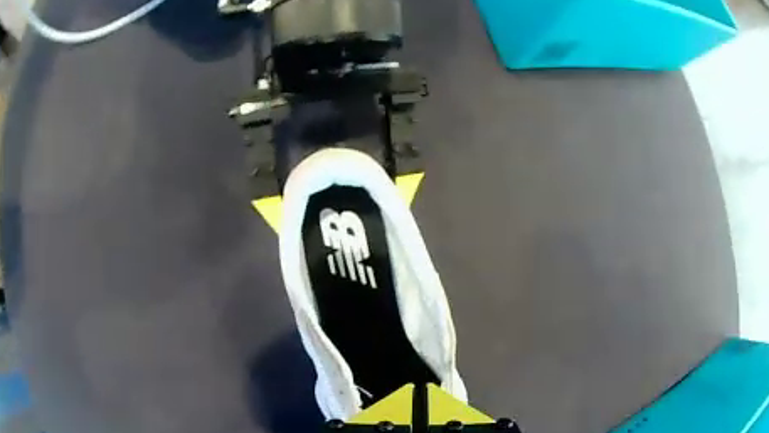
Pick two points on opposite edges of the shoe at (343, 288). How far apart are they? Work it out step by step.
True size ≈ 8.4 cm
Edge pixels: (291, 303), (431, 264)
Size in the image = sqrt((431 - 291)^2 + (303 - 264)^2) = 145 px
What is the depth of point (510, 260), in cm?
30.7
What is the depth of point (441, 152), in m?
0.30
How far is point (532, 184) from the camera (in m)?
0.31
